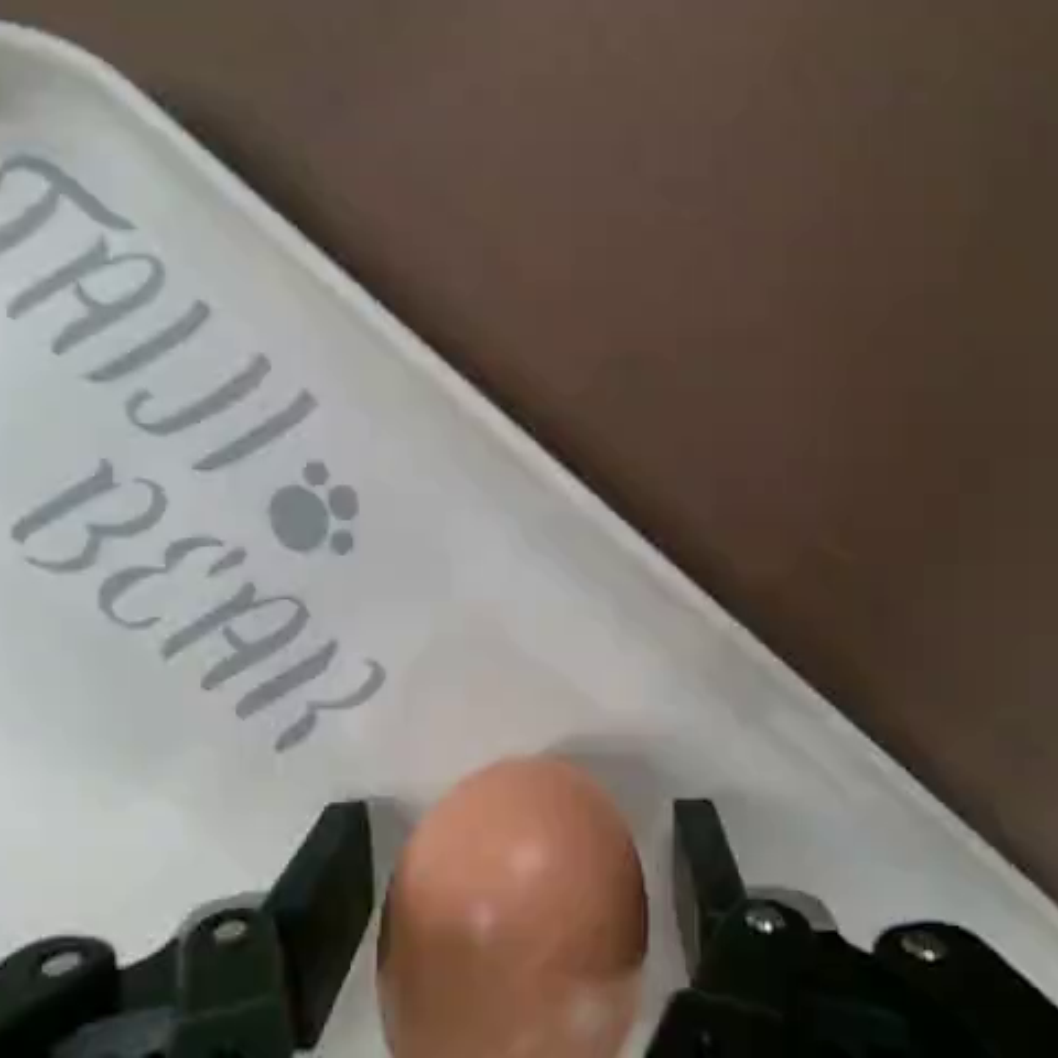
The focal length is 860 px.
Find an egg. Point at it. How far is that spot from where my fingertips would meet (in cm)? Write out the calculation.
Where the fingertips would meet: at (526, 832), depth ≈ 15.6 cm
Egg: at (514, 891), depth ≈ 12.5 cm
Ahead = object depth - fingertip depth = 12.5 - 15.6 = -3.1 cm
Right of the fingertips ≈ 0.0 cm
Down from the fingertips ≈ -0.2 cm
Total distance = √(ahead² + right² + down²) = √((-3.1)² + 0.0² + (-0.2)²) = 3.1 cm
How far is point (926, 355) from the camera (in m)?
0.16
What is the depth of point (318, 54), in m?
0.15
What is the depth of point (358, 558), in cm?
15.2
